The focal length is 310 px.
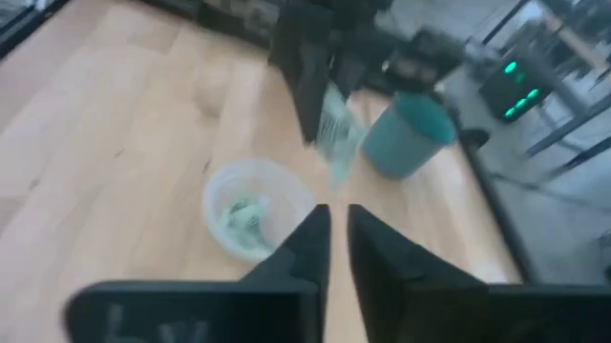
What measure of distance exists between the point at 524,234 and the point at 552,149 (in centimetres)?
165.0

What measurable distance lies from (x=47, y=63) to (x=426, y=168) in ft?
1.81

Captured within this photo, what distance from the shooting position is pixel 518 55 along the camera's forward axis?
311.7cm

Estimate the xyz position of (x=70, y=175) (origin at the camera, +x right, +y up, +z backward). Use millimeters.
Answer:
(-217, -4, -286)

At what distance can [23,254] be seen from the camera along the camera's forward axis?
0.24 metres

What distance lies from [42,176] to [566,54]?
413.1 cm

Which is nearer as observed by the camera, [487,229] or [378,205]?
[378,205]

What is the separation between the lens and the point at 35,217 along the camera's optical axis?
0.26 metres

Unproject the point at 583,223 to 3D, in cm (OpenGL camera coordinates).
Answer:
(237.4, -44.1, -261.0)

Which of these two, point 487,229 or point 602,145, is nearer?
point 487,229

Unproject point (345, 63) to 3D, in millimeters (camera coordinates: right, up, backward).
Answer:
(26, 69, -197)

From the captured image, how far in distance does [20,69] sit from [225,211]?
0.27 meters

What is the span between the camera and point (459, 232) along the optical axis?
0.48 metres

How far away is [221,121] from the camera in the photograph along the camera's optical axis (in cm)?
40.3

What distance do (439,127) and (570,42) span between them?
3.64m

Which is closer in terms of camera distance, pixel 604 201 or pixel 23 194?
pixel 23 194

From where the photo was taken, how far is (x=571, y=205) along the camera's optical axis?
8.925 ft

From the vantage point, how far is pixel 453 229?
1.561ft

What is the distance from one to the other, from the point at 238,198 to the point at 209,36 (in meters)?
0.31

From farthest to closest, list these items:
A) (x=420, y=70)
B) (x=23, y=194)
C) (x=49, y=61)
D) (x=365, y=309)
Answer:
(x=49, y=61)
(x=23, y=194)
(x=420, y=70)
(x=365, y=309)

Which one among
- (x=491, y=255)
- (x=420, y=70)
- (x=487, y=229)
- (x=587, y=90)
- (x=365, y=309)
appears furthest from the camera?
(x=587, y=90)

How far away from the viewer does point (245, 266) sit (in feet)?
1.00

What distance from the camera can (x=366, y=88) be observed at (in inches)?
24.15
